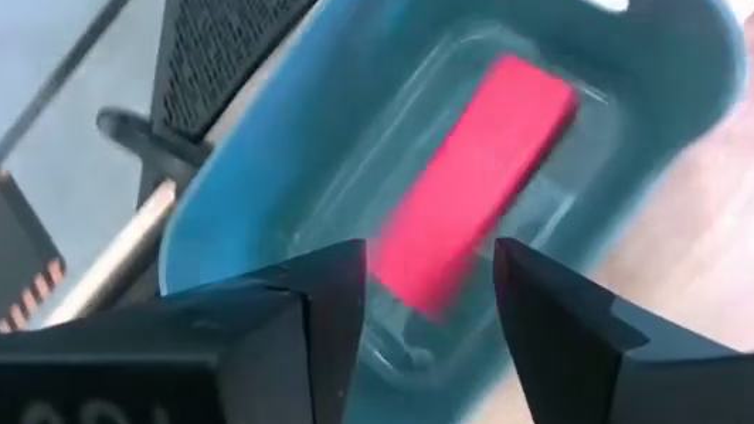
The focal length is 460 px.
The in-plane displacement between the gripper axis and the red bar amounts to 0.021 metres right and 0.001 metres up.
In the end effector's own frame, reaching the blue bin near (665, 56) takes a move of 0.068 metres right, 0.045 metres up and 0.035 metres forward.
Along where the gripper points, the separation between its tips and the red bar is 0.057 metres.
